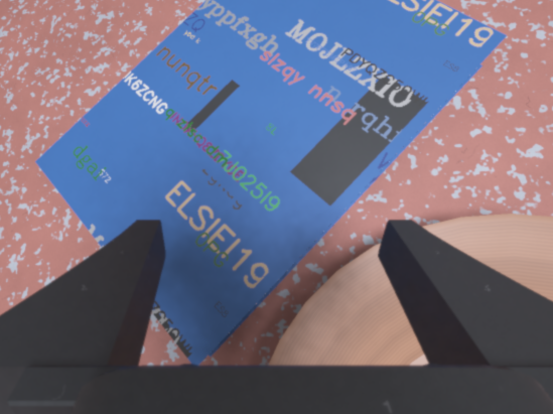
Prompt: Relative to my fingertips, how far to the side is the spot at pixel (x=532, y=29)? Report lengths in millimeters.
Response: Right 165 mm

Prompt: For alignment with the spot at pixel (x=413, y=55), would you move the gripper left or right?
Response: Right

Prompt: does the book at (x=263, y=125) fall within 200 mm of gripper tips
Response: Yes

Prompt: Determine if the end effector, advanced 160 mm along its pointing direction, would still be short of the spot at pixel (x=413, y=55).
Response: No

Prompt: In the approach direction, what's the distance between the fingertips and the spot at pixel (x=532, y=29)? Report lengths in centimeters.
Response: About 14.0 cm

